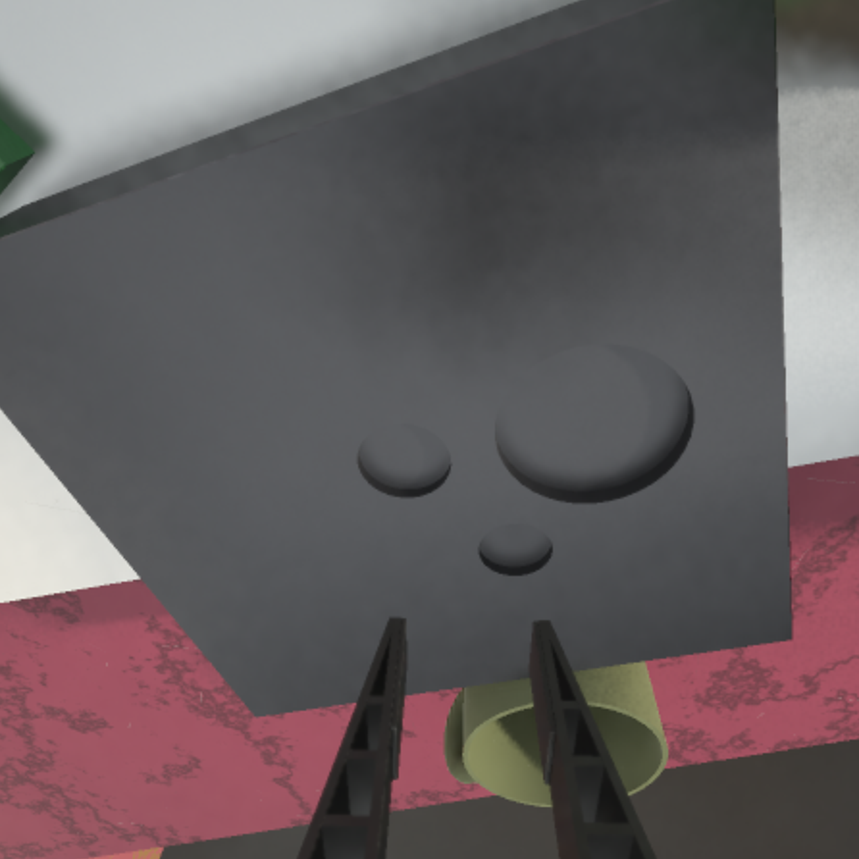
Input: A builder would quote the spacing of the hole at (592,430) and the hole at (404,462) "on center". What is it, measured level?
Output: 6 centimetres
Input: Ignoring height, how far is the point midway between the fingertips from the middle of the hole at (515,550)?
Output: 4 centimetres
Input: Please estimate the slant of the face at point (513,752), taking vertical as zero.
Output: 1 degree
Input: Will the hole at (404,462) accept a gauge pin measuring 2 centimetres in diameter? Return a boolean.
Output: True
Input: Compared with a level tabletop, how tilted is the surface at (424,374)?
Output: 0 degrees
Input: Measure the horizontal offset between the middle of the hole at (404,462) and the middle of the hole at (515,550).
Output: 5 centimetres
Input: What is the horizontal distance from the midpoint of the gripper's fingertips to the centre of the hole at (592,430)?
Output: 4 centimetres
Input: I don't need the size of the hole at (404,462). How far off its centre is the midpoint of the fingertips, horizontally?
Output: 2 centimetres
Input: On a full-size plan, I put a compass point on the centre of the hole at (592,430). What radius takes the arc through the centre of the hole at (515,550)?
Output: 5 centimetres
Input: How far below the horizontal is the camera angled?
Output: 54 degrees
